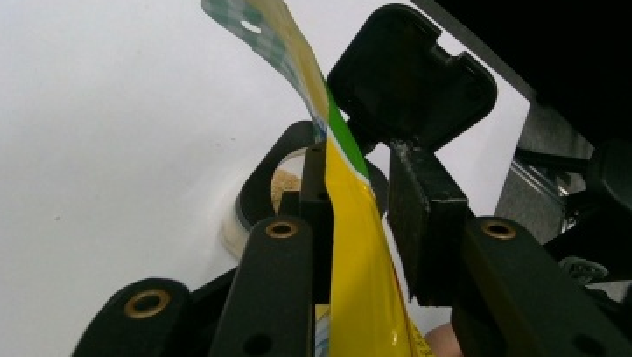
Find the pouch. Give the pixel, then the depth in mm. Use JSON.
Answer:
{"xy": [359, 307], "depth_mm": 70}

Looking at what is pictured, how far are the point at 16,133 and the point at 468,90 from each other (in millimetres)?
264

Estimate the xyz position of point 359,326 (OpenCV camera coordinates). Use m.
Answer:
(0.008, 0.026, 0.068)

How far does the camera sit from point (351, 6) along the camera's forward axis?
1.234 feet

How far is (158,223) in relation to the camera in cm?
24.9

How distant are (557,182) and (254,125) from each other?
1.432m

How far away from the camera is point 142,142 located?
0.262 metres

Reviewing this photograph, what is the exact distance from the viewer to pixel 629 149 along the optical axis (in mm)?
352

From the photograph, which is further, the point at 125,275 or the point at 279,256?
the point at 125,275

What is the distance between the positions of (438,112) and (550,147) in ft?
4.713

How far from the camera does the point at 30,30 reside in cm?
25.8

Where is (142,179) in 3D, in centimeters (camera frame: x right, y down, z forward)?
(-11.5, 0.0, 25.4)

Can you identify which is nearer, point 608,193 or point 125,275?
point 125,275

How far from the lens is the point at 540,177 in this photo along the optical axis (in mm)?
1353

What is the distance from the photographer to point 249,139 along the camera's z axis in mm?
291

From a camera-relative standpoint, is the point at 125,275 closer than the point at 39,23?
Yes

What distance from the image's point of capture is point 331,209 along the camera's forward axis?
0.293ft

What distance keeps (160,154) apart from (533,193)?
1.375m
